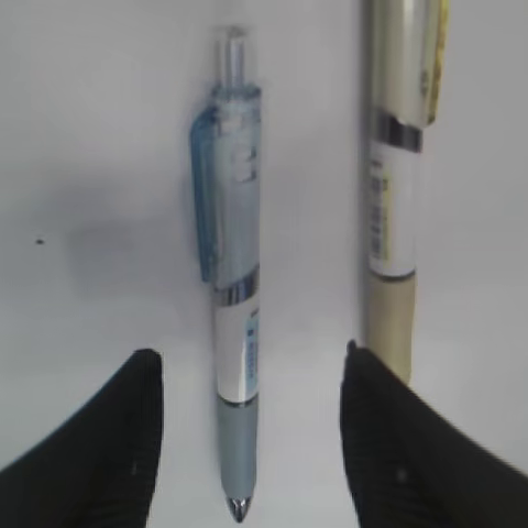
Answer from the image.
What is the fingertip distance to the blue pen near (237, 331) (centimeters)?
Answer:
2.2 cm
Do the fingers need to come up or go down in the wrist cam's view to aim at the cream pen near (391, 220)?
Answer:
Up
How much more forward travel do the fingers need to be level with the cream pen near (391, 220) (centimeters)?
Answer:
1.9 cm
